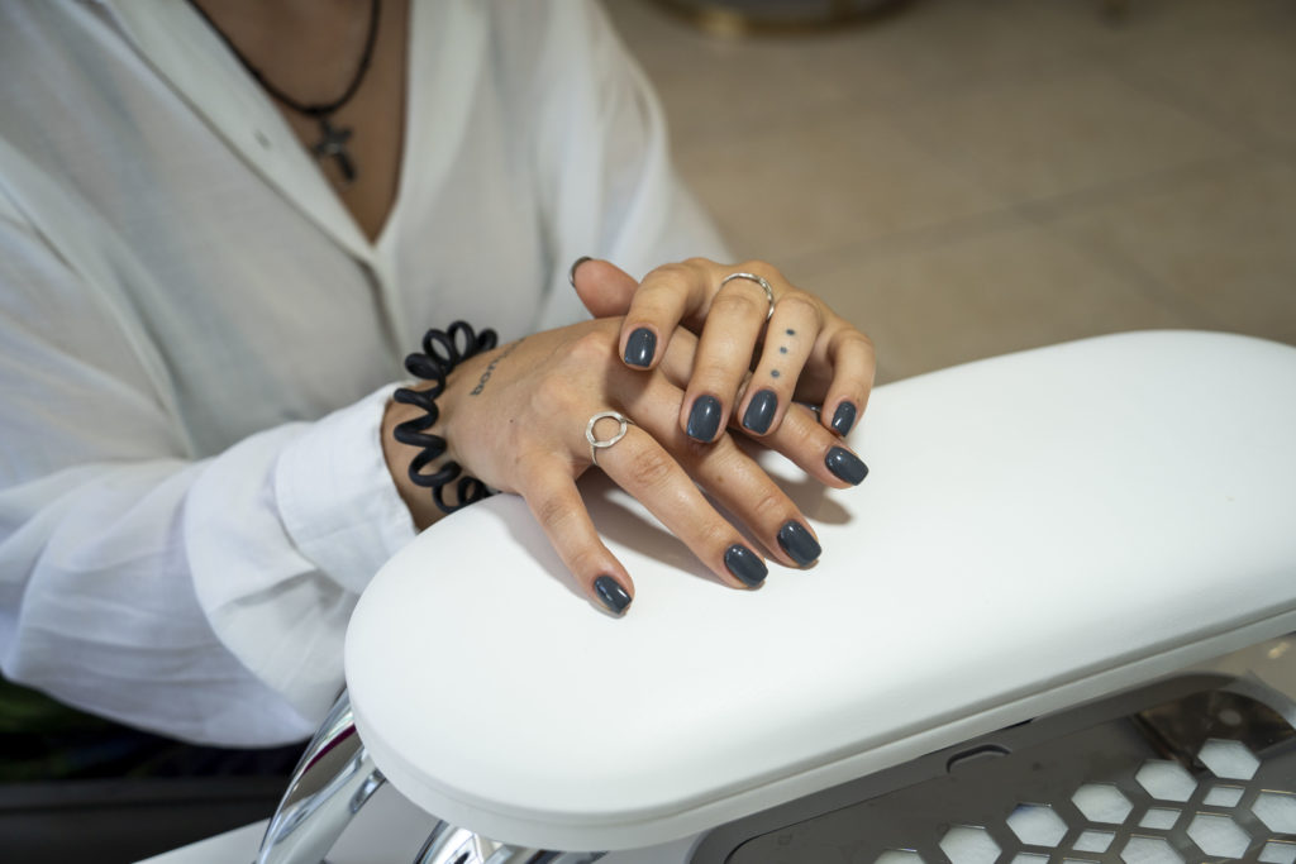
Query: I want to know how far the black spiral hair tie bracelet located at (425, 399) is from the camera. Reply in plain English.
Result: The z-distance from the camera to the black spiral hair tie bracelet located at (425, 399) is 50.4 cm.
